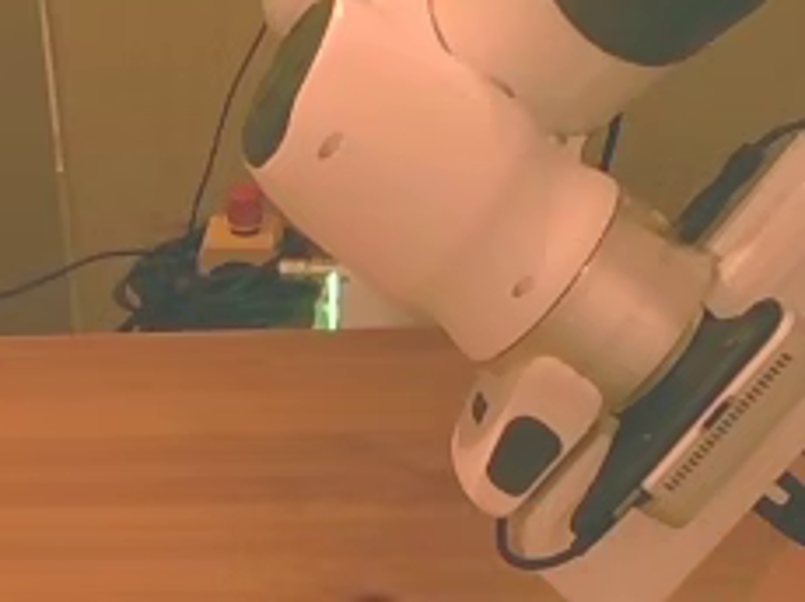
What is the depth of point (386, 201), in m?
0.496
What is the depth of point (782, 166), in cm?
52.1
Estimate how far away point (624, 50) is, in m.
0.499
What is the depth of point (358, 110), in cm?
48.9
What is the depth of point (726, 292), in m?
0.522
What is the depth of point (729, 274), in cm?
52.1
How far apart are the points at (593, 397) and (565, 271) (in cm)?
5.0
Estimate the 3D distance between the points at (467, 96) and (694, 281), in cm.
10.9
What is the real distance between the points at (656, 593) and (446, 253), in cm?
17.1
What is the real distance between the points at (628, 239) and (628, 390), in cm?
5.5
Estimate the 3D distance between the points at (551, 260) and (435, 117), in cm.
6.6
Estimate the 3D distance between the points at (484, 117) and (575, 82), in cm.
4.6
